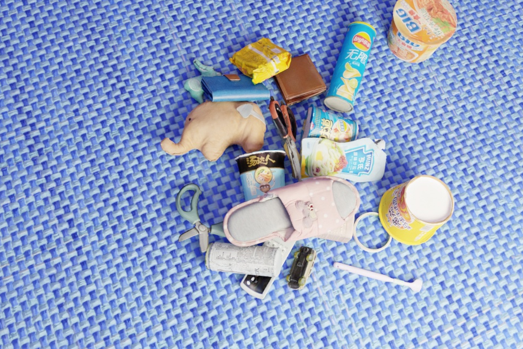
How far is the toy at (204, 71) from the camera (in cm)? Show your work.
Edge pixels: (212, 66), (191, 97)
Actual size ~ 8.4 cm
Apparent size = sqrt((212 - 191)**2 + (97 - 66)**2) = 37 px
Focal length ~ 500 px
Depth = focal length * actual size / apparent size = 500 * 8.4 / 37 = 113.5 cm
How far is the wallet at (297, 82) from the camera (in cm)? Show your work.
Edge pixels: (292, 57), (310, 97)
Actual size ~ 10.2 cm
Apparent size = sqrt((310 - 292)**2 + (97 - 57)**2) = 44 px
Depth = focal length * actual size / apparent size = 500 * 10.2 / 44 = 115.9 cm
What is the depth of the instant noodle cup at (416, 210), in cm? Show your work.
Edge pixels: (378, 209), (454, 209)
Actual size ~ 15.9 cm
Apparent size = 454 - 378 = 76 px
Depth = focal length * actual size / apparent size = 500 * 15.9 / 76 = 104.6 cm
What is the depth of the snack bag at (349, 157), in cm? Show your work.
Edge pixels: (300, 160), (386, 160)
Actual size ~ 18.5 cm
Apparent size = 386 - 300 = 86 px
Depth = focal length * actual size / apparent size = 500 * 18.5 / 86 = 107.6 cm
